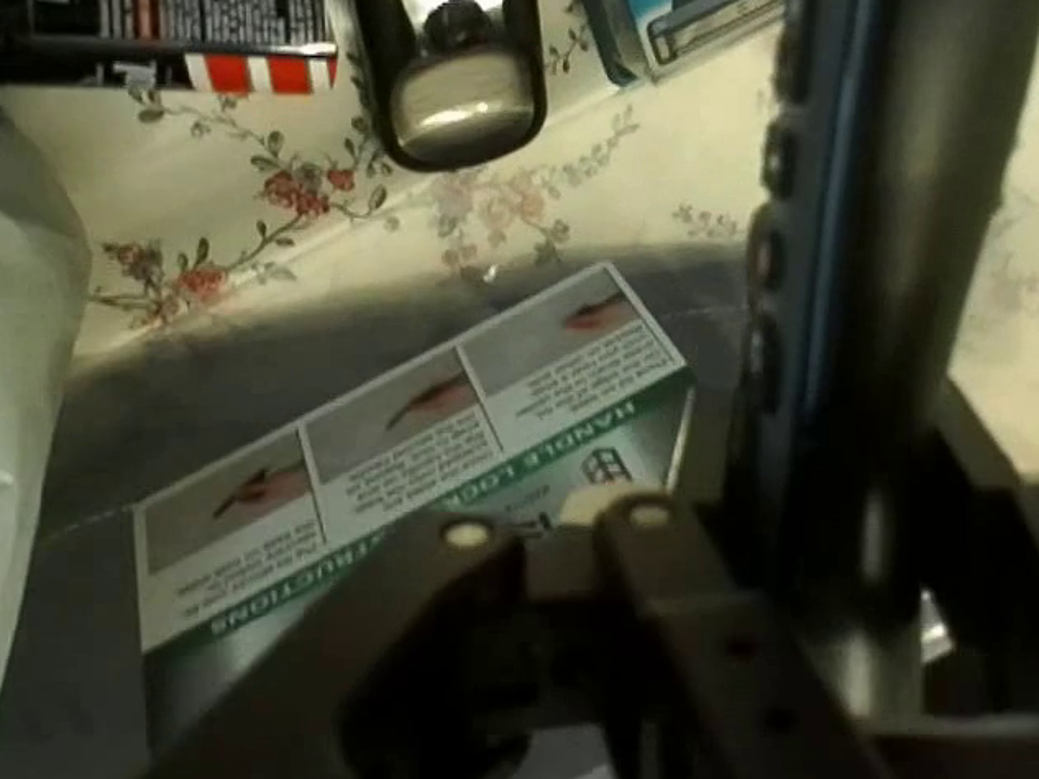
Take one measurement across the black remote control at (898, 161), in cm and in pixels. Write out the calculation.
True size ≈ 2.7 cm
Endpoints: (767, 143), (1001, 176)
Size in pixels = √((1001 − 767)² + (176 − 143)²) = 236 px
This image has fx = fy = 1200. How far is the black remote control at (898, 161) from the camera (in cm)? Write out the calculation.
Depth = focal length × true size / size in pixels = 1200 × 2.7 / 236 = 13.7 cm
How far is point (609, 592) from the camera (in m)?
0.119
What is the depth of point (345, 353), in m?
0.468
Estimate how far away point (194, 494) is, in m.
0.337
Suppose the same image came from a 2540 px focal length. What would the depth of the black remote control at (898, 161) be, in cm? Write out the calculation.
Depth = focal length × true size / size in pixels = 2540 × 2.7 / 236 = 29.1 cm
